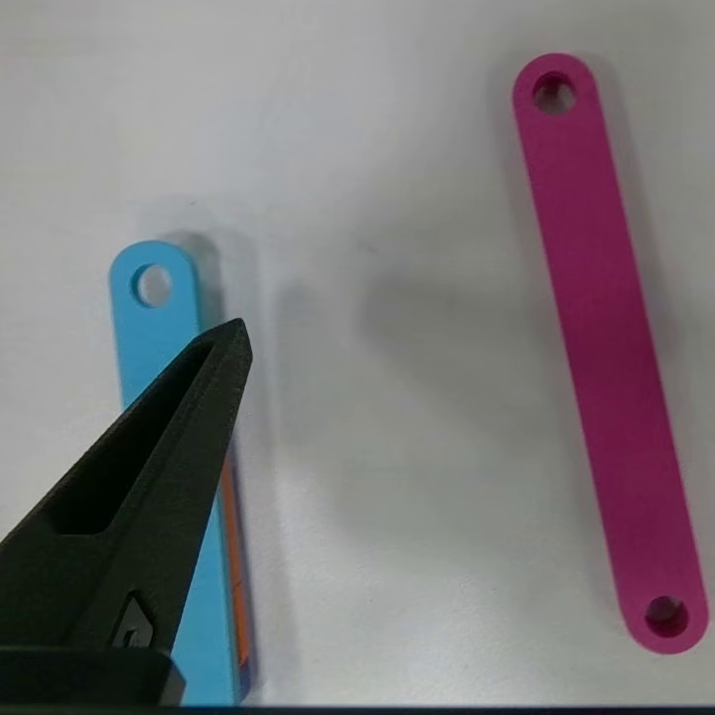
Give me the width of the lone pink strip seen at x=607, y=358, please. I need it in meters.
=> 0.018m
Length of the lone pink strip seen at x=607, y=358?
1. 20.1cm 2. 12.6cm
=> 2
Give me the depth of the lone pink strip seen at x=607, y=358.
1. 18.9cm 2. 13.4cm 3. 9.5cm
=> 2
